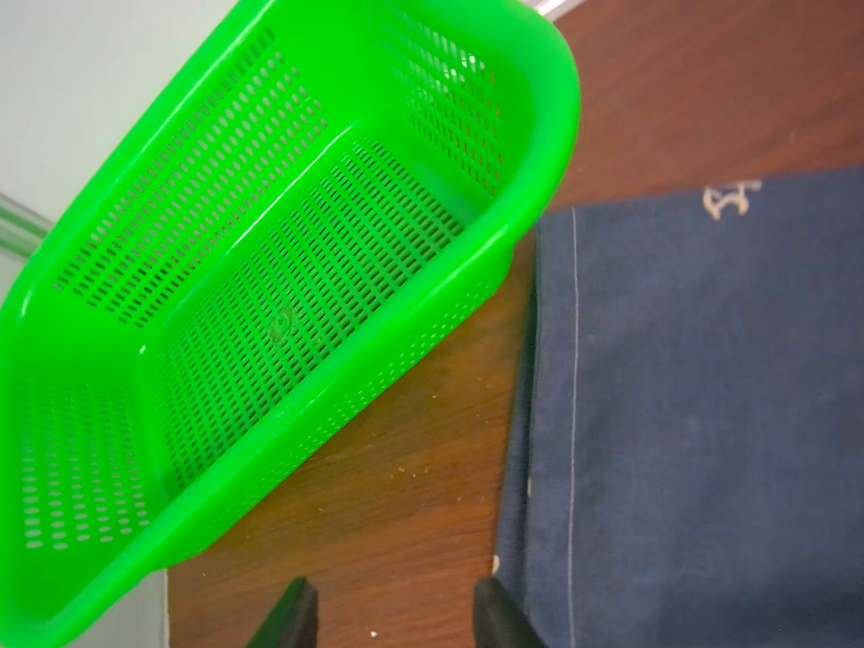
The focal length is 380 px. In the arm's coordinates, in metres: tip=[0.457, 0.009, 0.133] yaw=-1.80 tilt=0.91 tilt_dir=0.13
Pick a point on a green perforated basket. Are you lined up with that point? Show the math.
Green perforated basket: at (552, 116)
Going straight down, the gripper lands at: (483, 531)
Gap right in the picture ≈ 0.055 m
Gap up in the picture ≈ 0.128 m
Picture right, in the arm's axes = (cos(yaw), sin(yaw)) = (cos(-1.80), sin(-1.80)) = (-0.227, -0.974)
Picture up, in the arm's axes = (-sin(yaw), cos(yaw)) = (0.974, -0.227)
Move = gap right × picture right + gap up × picture up = 0.055 × (-0.227, -0.974) + 0.128 × (0.974, -0.227) = (0.112, -0.083) m
Target = tip + move = (0.457, 0.009) + (0.112, -0.083) = (0.569, -0.074) m
Length of the move = √(0.112² + (-0.083)²) = 0.139 m
Lined up (within 0.02 m)? 0.139 ≥ 0.02, so no
